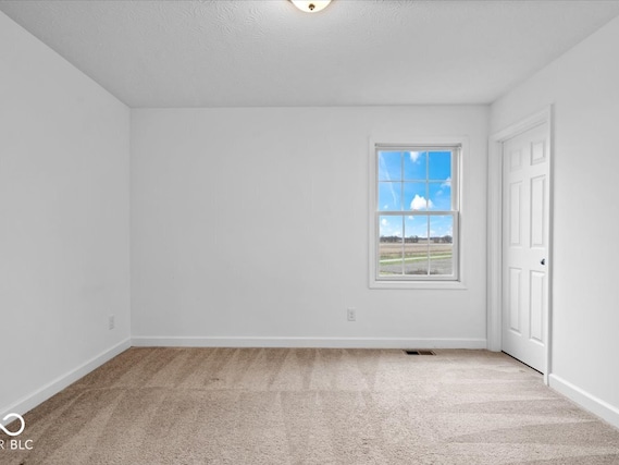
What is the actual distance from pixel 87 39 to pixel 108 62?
0.39 meters

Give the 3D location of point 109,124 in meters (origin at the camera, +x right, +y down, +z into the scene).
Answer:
(-1.98, -1.07, 3.91)

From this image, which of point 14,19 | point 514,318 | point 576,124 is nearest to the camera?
point 14,19

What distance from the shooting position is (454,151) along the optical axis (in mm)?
4515

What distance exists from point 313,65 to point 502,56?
57.7 inches

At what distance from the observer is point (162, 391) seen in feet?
10.1

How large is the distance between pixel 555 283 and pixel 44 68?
4.23 m

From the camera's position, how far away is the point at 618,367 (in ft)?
8.64

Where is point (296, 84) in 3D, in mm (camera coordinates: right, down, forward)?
(-124, -1372, 3728)

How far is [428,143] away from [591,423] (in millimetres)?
2861

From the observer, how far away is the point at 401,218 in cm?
451

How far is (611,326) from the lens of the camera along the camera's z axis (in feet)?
8.80

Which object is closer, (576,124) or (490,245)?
(576,124)

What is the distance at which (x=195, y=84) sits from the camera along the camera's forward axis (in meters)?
3.71

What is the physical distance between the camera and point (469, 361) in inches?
156

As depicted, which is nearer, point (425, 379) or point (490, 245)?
point (425, 379)

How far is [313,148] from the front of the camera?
4.40m

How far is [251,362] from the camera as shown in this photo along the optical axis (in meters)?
3.85

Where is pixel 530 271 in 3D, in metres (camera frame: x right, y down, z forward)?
(2.04, 0.36, 3.80)

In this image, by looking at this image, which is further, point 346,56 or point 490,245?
point 490,245

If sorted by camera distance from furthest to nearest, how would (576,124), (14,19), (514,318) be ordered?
(514,318)
(576,124)
(14,19)

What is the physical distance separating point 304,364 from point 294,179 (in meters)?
1.93

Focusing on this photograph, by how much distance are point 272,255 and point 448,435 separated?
250 centimetres
